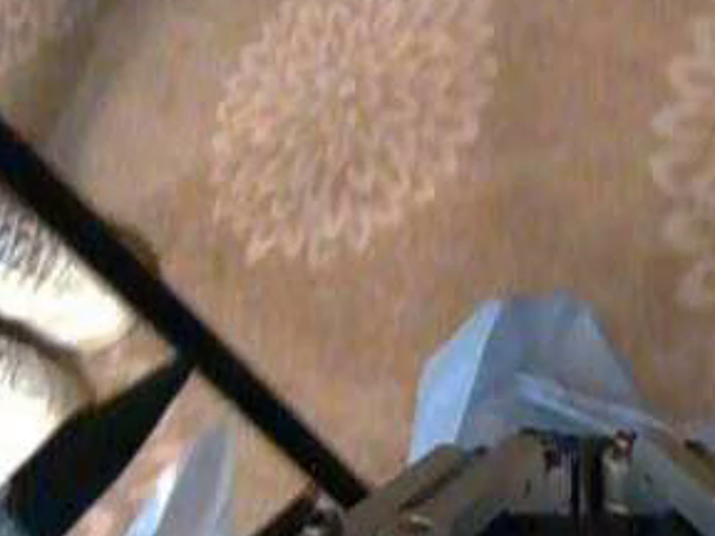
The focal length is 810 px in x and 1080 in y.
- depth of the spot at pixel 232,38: 0.976 m.
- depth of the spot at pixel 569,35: 0.781 m.
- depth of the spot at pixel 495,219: 0.725 m.
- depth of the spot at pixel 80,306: 0.805 m.
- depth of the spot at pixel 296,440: 0.427 m.
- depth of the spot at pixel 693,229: 0.639 m.
